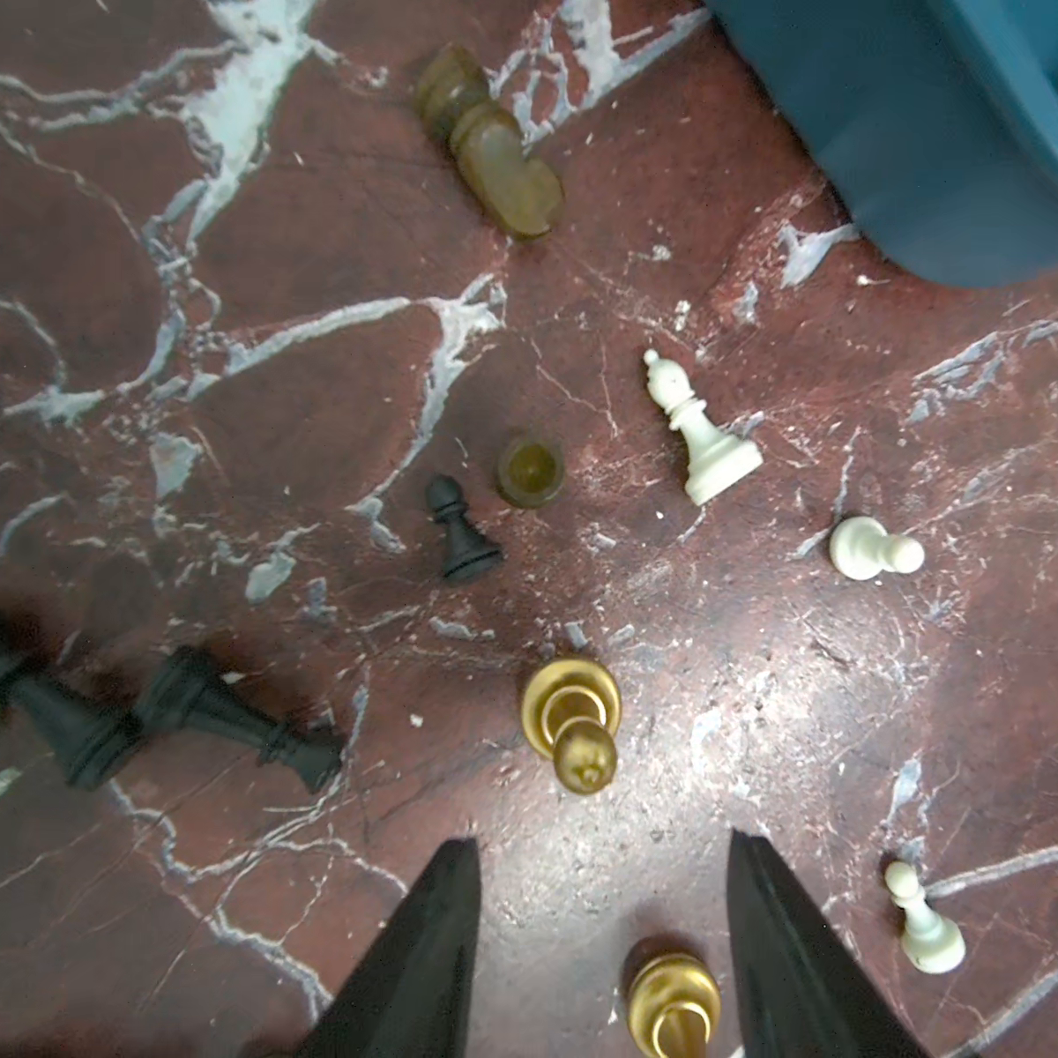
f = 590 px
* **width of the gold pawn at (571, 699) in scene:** 1 inch
